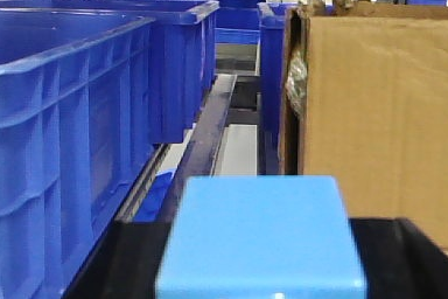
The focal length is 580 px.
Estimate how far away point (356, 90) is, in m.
0.389
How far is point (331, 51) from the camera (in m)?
0.386
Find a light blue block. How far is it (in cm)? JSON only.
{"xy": [260, 286], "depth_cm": 8.1}
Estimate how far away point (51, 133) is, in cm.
35.5
